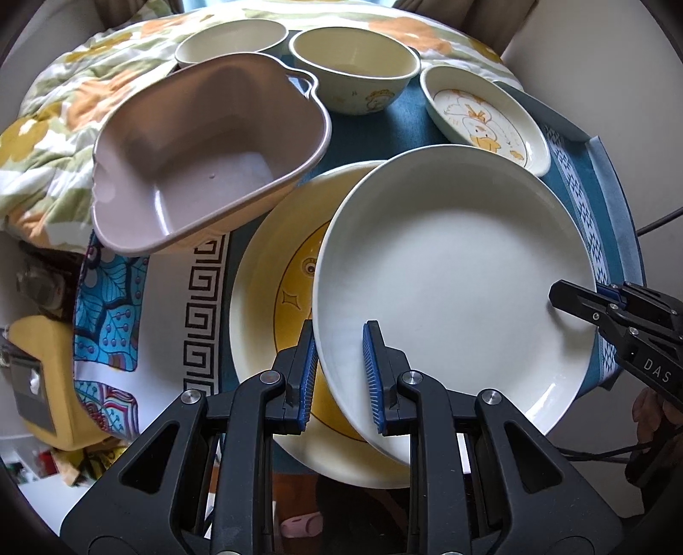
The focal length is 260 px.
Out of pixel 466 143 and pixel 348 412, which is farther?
pixel 466 143

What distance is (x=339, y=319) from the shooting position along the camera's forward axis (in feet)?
0.39

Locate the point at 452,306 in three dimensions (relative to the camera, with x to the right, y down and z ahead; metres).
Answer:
(0.062, 0.026, 0.139)

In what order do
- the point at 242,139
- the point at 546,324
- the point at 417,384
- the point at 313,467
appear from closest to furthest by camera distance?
the point at 417,384, the point at 313,467, the point at 546,324, the point at 242,139

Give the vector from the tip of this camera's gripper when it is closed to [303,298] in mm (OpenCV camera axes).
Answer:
(-22, -13, 23)

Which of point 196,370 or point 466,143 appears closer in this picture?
point 196,370

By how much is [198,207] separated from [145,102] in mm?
101

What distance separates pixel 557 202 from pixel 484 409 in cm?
14.8

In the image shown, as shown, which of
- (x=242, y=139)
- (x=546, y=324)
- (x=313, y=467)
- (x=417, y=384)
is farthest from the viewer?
(x=242, y=139)

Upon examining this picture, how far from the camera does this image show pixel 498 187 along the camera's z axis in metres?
0.15

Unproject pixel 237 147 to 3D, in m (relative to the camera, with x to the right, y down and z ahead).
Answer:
(-0.084, -0.091, 0.184)

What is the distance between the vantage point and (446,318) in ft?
0.45

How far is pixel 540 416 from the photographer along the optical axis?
0.10 metres

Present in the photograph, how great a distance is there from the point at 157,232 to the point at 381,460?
19.4 cm

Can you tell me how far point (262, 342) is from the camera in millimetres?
128

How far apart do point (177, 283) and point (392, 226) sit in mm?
141

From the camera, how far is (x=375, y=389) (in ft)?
0.26

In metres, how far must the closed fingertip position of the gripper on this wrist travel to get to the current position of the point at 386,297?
0.03

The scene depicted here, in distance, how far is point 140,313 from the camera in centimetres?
13.9

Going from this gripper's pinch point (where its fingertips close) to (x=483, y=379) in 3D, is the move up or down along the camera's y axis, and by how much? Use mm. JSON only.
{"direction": "down", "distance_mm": 32}

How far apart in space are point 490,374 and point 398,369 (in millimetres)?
81

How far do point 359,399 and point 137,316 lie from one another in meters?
0.15

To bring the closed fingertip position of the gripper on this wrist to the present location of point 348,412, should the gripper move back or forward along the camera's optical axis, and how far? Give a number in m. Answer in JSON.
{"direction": "back", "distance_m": 0.037}

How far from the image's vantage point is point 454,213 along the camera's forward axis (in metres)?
0.15

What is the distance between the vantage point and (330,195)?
0.503ft

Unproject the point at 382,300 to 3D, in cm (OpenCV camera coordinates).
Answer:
(2.0, 2.0, 13.2)
